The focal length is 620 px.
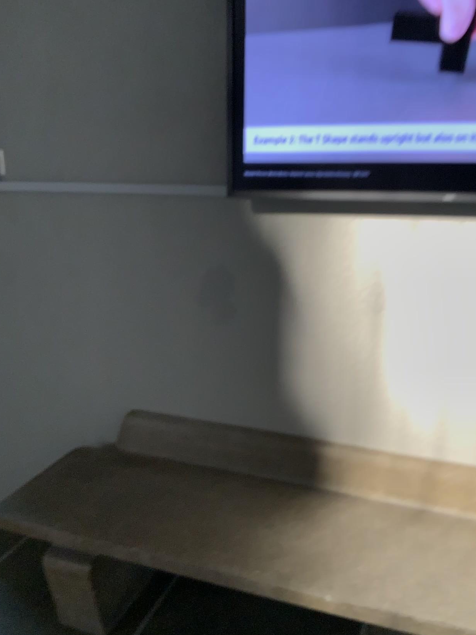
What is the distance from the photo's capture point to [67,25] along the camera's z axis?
2030mm

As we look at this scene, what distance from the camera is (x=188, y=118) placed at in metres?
1.96

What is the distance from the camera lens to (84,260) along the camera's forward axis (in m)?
2.23

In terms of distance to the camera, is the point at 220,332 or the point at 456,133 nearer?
the point at 456,133

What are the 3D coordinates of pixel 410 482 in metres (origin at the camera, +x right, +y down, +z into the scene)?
(0.54, 0.51, 1.94)

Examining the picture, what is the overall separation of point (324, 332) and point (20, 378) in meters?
1.26

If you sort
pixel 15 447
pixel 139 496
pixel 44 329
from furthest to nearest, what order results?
pixel 15 447 → pixel 44 329 → pixel 139 496

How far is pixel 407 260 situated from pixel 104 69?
1138 mm

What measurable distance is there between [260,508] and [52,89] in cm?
154

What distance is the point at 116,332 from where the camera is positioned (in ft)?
7.40

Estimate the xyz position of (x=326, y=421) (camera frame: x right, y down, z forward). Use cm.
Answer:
(29, 34, 204)

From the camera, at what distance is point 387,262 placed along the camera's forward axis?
1.85 m

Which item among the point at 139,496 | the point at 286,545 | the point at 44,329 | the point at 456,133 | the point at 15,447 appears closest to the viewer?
the point at 456,133

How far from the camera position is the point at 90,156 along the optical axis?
2123mm

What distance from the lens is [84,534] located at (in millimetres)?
1802

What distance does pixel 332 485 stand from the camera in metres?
2.02

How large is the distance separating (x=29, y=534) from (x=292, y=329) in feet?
3.35

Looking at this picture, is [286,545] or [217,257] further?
[217,257]

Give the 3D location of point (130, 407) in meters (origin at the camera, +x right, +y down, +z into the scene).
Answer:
(-0.40, 0.33, 2.31)

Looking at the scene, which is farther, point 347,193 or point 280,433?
point 280,433

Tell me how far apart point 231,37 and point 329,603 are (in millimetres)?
1565

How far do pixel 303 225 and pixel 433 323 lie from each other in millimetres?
484

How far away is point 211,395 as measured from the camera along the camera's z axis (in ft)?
7.15
